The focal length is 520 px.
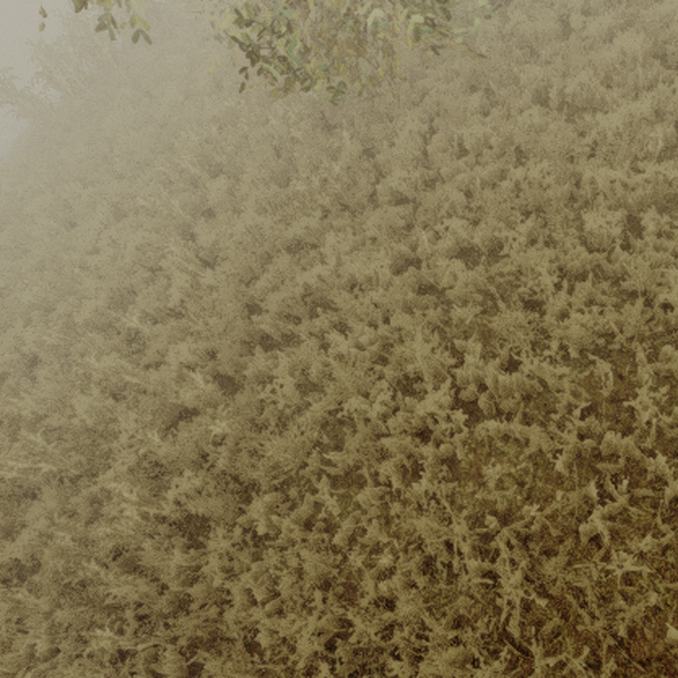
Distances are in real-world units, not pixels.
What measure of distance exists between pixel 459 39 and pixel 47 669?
856cm

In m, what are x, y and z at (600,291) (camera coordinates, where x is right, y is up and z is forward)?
(2.99, 0.54, 5.58)

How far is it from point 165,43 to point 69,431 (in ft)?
39.2

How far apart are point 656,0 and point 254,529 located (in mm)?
9581

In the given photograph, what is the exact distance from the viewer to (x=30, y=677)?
6.16 metres

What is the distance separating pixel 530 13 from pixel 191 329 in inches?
305

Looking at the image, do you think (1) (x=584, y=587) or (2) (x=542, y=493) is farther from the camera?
(2) (x=542, y=493)

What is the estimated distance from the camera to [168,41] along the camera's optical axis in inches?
593

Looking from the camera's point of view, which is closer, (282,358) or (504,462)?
(504,462)

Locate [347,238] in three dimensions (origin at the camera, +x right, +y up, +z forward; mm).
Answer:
(152, 1557, 7803)

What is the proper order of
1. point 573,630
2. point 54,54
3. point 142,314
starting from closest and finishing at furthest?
point 573,630, point 142,314, point 54,54

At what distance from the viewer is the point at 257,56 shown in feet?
18.2

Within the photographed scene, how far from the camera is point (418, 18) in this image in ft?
17.2

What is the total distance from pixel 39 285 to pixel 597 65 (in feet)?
32.9

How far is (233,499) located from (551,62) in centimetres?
796

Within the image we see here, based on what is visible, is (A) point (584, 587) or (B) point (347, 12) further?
(B) point (347, 12)

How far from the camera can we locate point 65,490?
7695 mm

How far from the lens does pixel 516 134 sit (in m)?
6.63

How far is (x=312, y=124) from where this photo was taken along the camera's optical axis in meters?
9.09

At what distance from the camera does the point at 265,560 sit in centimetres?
600

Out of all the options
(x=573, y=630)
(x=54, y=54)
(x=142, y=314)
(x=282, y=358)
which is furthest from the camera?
(x=54, y=54)

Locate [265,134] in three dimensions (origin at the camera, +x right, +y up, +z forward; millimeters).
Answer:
(-1381, 4001, 9942)

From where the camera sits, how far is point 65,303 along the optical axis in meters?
9.96
